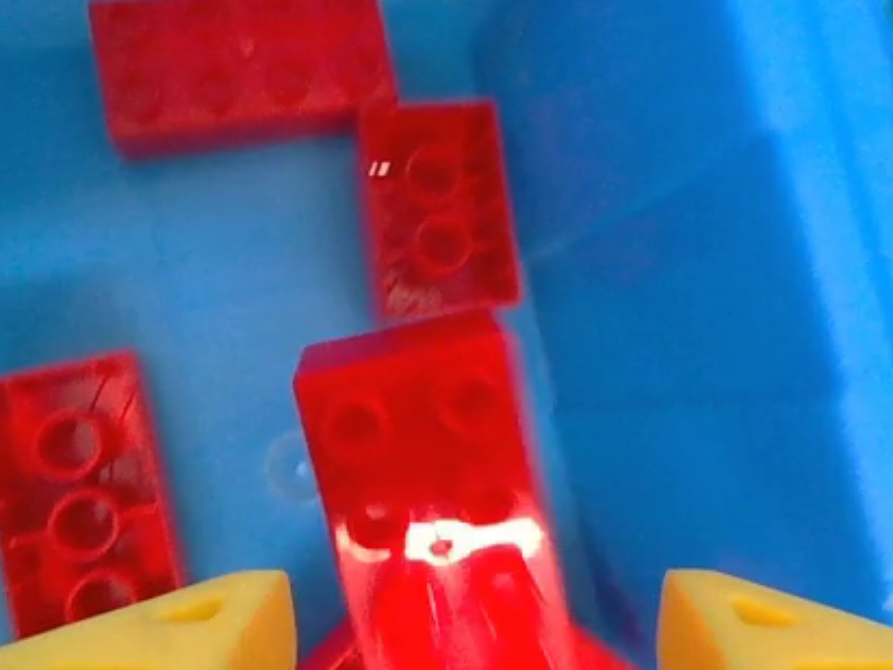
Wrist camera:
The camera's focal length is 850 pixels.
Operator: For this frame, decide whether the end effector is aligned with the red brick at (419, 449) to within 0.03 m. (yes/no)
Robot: Yes
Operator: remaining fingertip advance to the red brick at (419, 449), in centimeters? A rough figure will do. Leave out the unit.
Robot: 5
